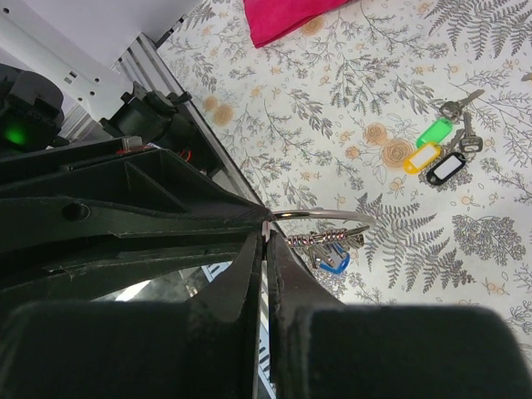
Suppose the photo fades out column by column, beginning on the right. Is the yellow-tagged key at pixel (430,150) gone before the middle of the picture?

Yes

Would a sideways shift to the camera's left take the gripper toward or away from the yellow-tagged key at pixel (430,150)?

Away from

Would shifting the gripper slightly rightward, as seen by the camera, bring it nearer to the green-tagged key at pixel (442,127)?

Yes

